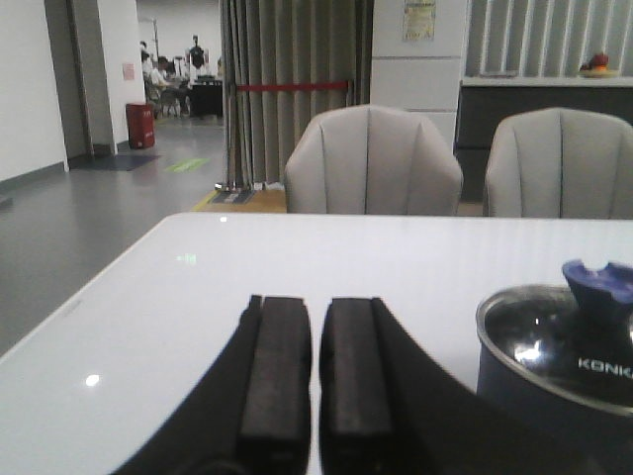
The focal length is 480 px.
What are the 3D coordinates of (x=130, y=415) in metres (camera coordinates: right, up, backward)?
(-0.154, -0.164, -0.402)

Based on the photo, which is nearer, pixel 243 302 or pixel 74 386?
pixel 74 386

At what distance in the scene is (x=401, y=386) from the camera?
81 millimetres

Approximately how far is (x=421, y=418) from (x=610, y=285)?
31.9 centimetres

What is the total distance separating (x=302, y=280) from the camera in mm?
657

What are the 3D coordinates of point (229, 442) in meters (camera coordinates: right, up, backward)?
(-0.013, -0.033, -0.071)

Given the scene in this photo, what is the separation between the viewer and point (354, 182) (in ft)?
4.606

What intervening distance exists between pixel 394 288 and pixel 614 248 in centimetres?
40.0

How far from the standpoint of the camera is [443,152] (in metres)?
1.315

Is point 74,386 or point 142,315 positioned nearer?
point 74,386

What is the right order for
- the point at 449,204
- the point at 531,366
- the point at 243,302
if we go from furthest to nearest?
the point at 449,204, the point at 243,302, the point at 531,366

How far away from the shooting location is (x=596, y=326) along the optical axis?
1.098ft

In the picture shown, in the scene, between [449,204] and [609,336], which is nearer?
[609,336]

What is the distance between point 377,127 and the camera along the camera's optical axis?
1403 mm

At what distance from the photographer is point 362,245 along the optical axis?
0.778 m

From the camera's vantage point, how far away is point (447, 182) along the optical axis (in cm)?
128.9

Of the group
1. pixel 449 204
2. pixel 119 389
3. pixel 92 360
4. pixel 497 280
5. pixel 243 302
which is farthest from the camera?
pixel 449 204

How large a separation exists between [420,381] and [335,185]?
1311 mm

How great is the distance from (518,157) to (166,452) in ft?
4.566

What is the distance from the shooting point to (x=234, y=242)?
2.576 ft

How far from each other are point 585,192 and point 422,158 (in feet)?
1.463

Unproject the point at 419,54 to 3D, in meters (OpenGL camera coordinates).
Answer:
(0.641, 1.006, -3.053)

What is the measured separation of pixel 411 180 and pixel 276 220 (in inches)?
22.85
